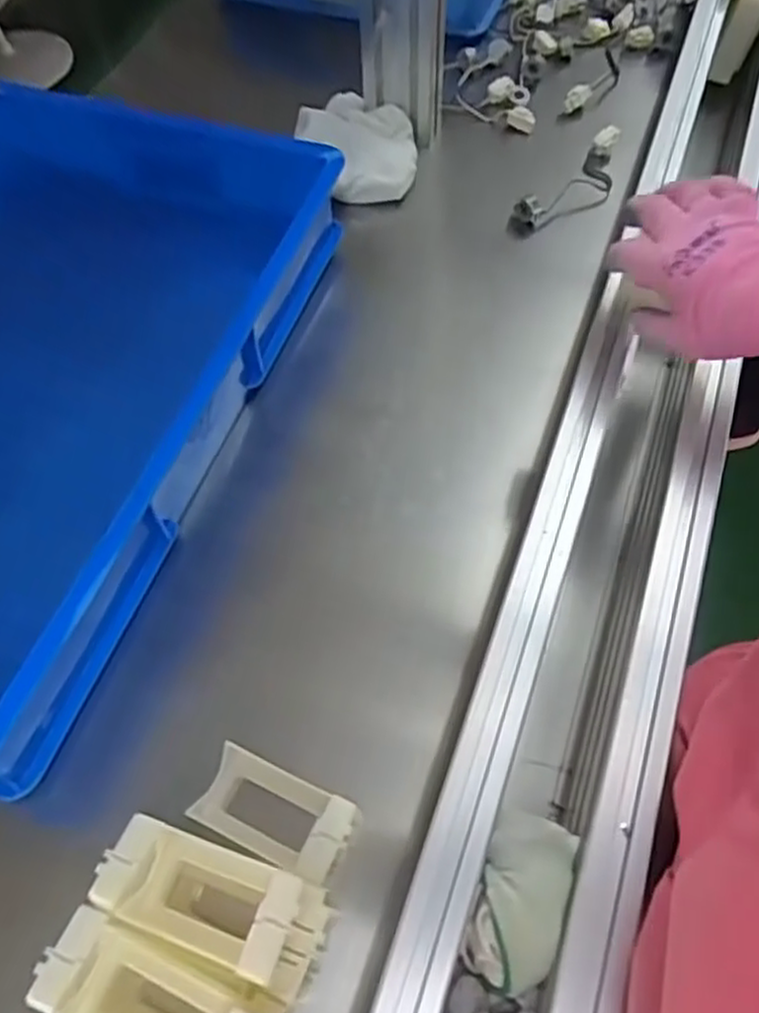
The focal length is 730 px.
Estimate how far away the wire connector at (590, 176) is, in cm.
78.2
